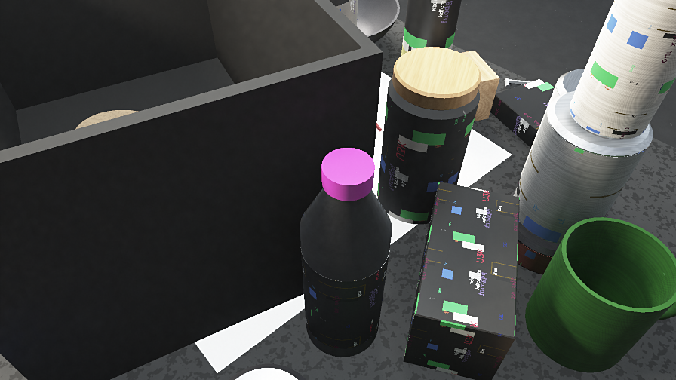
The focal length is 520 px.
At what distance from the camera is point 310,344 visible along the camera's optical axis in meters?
0.412

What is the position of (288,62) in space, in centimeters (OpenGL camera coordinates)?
(-4.1, 10.6, -42.9)

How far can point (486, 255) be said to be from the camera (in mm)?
382

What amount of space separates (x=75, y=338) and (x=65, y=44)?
1.228 ft

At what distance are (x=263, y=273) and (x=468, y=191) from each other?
17.7 centimetres

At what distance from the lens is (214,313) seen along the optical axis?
1.303 feet

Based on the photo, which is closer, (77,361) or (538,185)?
(77,361)

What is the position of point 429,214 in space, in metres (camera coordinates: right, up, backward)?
(0.085, -0.023, -0.479)

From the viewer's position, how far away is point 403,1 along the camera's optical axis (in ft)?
7.205

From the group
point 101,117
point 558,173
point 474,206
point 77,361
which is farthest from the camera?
point 101,117

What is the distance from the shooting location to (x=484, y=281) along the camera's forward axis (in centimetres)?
36.7

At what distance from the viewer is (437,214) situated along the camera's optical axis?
0.408 metres

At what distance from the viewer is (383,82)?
649 mm

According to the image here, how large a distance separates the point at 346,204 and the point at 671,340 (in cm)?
31.1

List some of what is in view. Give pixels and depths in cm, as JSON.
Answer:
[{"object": "bottle", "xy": [345, 255], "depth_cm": 31.0}, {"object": "box", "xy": [466, 283], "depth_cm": 36.5}, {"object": "can", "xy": [573, 173], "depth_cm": 37.9}, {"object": "jar", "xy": [425, 129], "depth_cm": 40.3}]

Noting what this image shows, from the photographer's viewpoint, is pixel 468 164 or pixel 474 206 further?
pixel 468 164

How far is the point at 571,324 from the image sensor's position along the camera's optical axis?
1.208ft

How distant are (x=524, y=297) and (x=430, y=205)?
11.2cm
